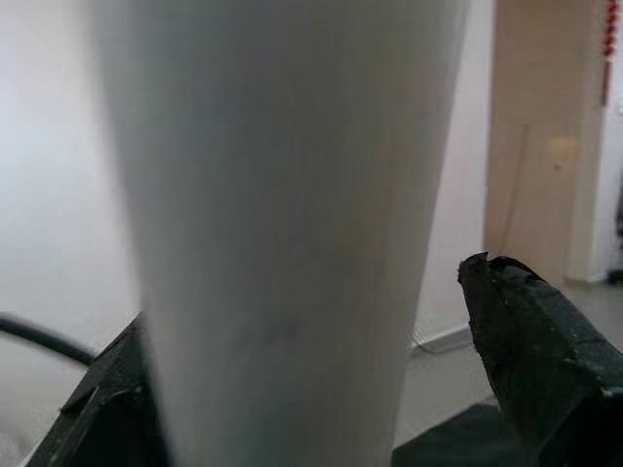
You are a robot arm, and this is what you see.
Does the gap between the lens and the spot at (x=224, y=366) exceed 30 millimetres? (yes/no) Answer: yes
distance from camera to the spot at (x=208, y=55), in millimeters? Roughly is fine. Write numbers in words. Answer: seventy millimetres
Find the distance between the spot at (x=531, y=413) and the camera. [millimeters] Roughly is fine. Write numbers in words. Answer: sixty-seven millimetres
The spot at (x=165, y=52) from the spot at (x=184, y=270), distance, in millimeters? Roughly is fine. Write numbers in words. Answer: forty-three millimetres
What is the true 3D distance from the spot at (x=208, y=55) to the spot at (x=128, y=377), in millimeters? Roughly is fine. Write numbers in words. Answer: fifty-four millimetres
Estimate how far from the lens the spot at (x=365, y=272) is. [millimeters] Roughly is fine. Write numbers in words. Answer: sixty-one millimetres
Measure how far the spot at (x=531, y=413) and the spot at (x=224, y=366) are from each other. [millimeters] Roughly is fine. Write numbers in words. Answer: fifty-three millimetres
